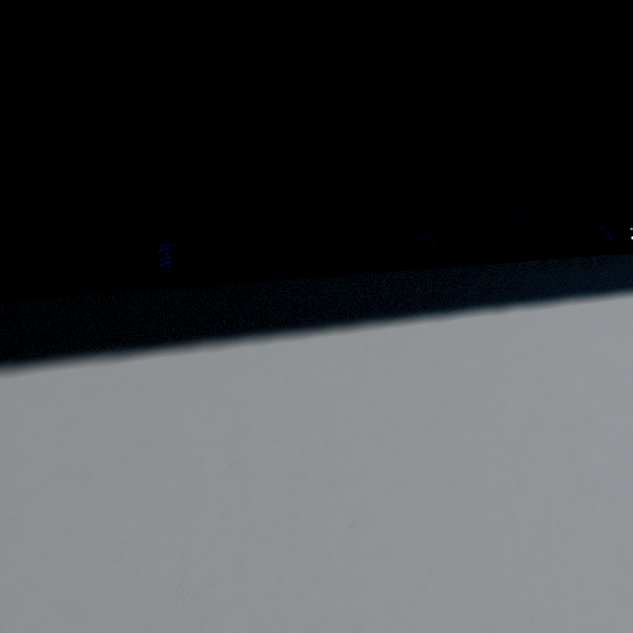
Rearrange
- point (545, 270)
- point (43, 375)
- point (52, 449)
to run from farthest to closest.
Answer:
point (545, 270), point (43, 375), point (52, 449)

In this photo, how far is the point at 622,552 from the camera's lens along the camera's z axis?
2.09 m

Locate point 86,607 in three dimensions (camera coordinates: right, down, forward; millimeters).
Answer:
(-1126, 1426, 1550)

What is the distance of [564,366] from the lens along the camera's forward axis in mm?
2805

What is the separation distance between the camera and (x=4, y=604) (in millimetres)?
1503

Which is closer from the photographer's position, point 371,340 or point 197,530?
point 197,530

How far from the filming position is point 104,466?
1858 mm

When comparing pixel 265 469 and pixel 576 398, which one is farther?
pixel 576 398

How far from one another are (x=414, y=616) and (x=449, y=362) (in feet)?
5.39

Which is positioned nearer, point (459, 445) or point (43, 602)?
point (43, 602)

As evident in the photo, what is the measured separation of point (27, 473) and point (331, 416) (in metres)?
1.79

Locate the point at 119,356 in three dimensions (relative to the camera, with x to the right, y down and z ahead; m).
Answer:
(-1.37, 0.28, 2.20)

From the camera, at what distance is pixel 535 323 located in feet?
9.89

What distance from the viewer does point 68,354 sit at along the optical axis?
2.13 metres

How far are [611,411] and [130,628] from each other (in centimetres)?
362

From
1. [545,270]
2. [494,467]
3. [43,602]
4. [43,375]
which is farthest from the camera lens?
[545,270]

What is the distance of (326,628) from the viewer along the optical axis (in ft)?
5.42

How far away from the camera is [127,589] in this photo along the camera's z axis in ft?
5.24

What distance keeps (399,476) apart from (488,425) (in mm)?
837

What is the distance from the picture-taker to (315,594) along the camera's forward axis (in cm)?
171

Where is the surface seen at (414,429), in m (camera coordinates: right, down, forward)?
(0.71, 0.81, 2.27)

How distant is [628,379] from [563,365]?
0.65 metres

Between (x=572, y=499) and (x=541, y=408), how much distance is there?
0.63m
